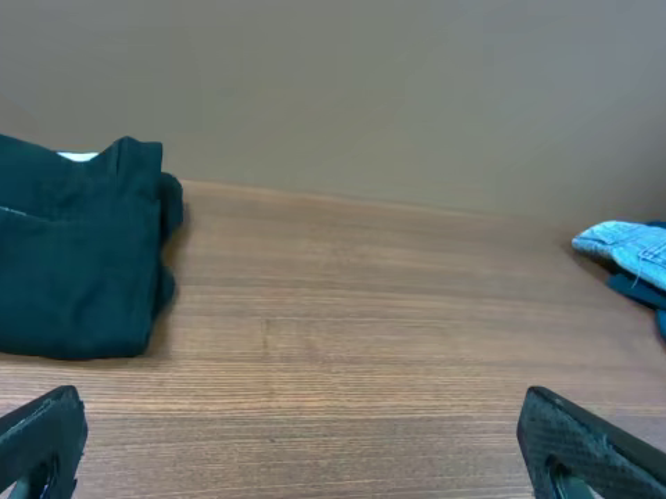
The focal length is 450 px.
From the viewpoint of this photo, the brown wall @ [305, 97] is 57 cm away.
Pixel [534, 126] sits 66 cm from the camera.
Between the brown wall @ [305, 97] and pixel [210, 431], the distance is 42 cm.
